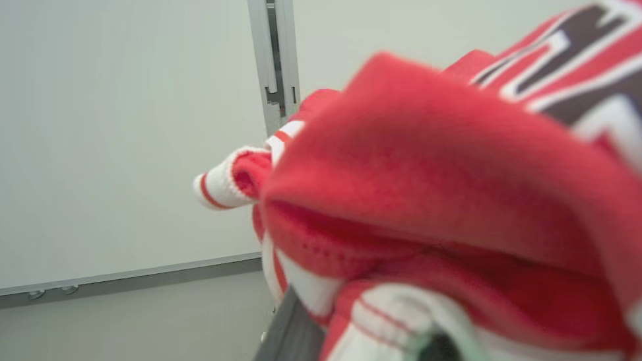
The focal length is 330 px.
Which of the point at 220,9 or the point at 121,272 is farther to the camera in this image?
the point at 121,272

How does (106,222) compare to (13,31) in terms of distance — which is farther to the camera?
(106,222)

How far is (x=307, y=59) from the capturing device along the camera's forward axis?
2.428 feet

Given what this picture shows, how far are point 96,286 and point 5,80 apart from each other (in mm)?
590

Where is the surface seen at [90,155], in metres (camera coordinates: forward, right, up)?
(0.757, -0.515, 0.055)

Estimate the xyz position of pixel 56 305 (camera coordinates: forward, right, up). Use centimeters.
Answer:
(90.0, -74.3, -34.9)

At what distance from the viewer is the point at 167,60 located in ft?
2.319

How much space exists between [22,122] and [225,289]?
598 millimetres

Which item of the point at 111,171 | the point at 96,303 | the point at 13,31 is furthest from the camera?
the point at 96,303

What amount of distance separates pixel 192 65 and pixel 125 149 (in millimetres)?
247

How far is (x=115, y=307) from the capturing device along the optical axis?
34.52 inches

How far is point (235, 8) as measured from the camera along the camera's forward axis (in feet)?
2.254

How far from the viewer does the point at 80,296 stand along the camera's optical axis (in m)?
0.927

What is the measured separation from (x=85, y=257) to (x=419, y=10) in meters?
1.019

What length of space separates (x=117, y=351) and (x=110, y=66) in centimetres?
63.5

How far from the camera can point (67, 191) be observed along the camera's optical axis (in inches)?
30.70

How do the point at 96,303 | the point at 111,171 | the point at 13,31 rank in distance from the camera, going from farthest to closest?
the point at 96,303 → the point at 111,171 → the point at 13,31

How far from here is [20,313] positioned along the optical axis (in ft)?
2.869

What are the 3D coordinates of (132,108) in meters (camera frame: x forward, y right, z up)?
(0.733, -0.401, 0.153)

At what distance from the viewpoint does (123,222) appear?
832 millimetres

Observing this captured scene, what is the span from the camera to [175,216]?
0.846m

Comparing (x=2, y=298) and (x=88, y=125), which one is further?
(x=2, y=298)

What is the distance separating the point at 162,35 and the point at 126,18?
0.222ft
